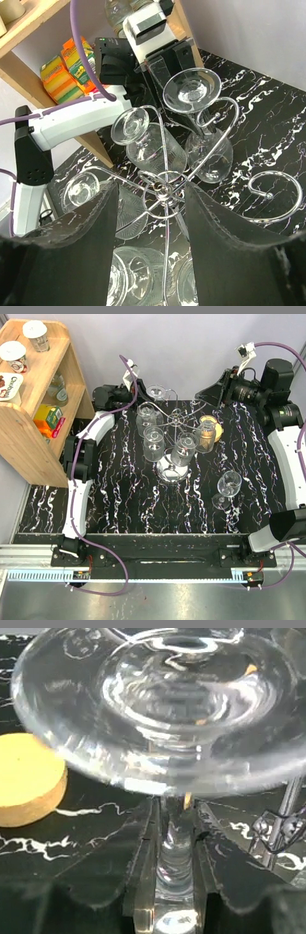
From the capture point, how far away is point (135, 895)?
7.9 centimetres

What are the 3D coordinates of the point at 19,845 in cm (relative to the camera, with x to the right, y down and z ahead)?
(-13.6, 6.6, 44.7)

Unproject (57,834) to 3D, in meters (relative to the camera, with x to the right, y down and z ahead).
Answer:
(-0.100, 0.056, 0.458)

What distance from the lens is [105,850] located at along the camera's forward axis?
0.10m

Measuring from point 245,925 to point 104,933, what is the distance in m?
0.02

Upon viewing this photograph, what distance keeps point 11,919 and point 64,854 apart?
424mm

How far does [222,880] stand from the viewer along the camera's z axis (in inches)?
3.18

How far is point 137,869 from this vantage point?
0.291 feet

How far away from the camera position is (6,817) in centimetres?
44.3

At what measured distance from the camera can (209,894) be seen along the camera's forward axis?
74 millimetres

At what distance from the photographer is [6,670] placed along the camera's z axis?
0.62 metres

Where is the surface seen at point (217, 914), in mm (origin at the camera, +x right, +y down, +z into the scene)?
(9, 19, 63)

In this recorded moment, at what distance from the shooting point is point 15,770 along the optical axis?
45.8 centimetres

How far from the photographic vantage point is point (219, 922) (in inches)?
2.31
